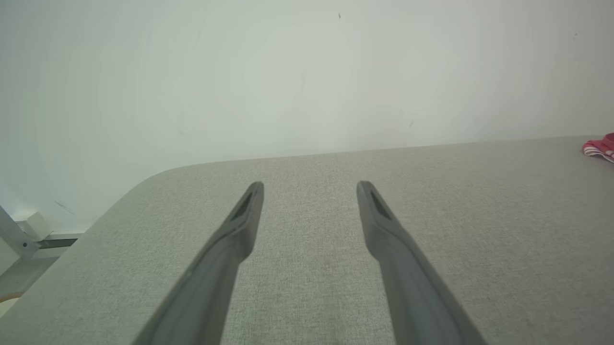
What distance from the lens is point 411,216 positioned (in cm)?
26.7

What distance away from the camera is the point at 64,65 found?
0.506m

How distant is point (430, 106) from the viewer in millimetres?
578

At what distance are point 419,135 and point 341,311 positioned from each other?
1.821 ft

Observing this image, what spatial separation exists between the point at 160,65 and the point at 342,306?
61.3cm

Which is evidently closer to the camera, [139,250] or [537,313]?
[537,313]

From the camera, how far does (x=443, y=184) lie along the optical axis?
317 mm

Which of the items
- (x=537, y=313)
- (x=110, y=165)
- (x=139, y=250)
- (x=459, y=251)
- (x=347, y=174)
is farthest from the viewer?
(x=110, y=165)

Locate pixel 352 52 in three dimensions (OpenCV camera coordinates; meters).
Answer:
(0.101, -0.291, 0.515)

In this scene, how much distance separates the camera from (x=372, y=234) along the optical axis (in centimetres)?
8.5

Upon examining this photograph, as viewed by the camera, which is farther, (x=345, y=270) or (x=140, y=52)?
(x=140, y=52)

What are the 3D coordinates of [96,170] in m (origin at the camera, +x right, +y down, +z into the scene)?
(-0.601, -0.031, 0.631)

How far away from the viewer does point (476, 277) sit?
0.201m

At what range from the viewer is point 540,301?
0.180 meters

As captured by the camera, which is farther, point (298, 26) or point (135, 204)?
point (298, 26)

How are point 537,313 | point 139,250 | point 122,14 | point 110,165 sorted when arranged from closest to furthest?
point 537,313
point 139,250
point 122,14
point 110,165

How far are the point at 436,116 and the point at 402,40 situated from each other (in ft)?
0.683

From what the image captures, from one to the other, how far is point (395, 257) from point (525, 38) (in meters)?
0.739

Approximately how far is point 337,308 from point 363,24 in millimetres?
546

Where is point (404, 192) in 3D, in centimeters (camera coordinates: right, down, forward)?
(12.9, 1.4, 30.8)

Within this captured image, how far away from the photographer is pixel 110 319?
0.198 metres

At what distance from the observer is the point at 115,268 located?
0.249 m

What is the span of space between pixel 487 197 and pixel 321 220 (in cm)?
21.3
